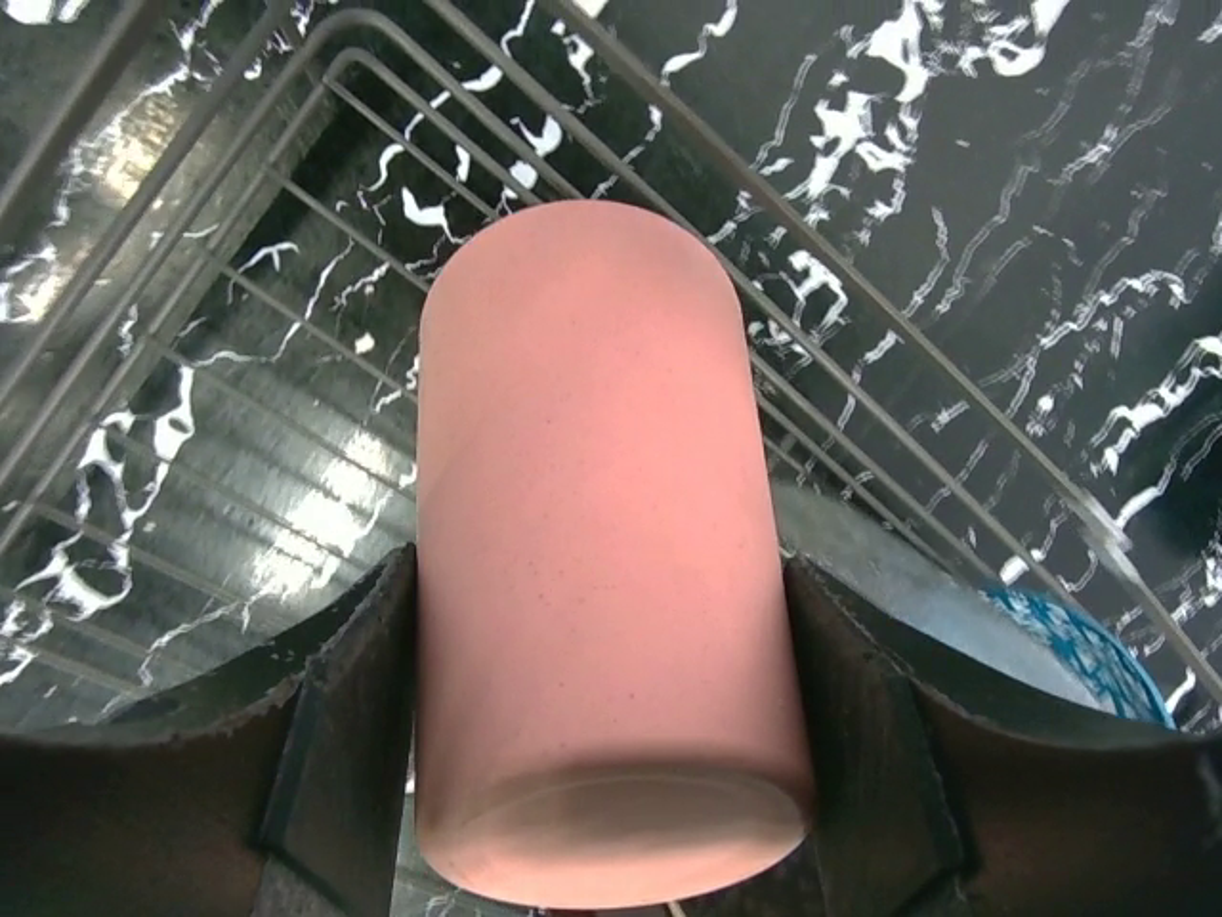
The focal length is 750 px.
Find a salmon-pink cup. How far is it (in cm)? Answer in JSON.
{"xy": [613, 755], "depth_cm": 9.7}
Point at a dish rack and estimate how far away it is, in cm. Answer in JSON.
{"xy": [354, 52], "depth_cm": 22.4}
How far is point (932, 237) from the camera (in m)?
0.299
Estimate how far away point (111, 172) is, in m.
0.217
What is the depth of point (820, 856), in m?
0.118
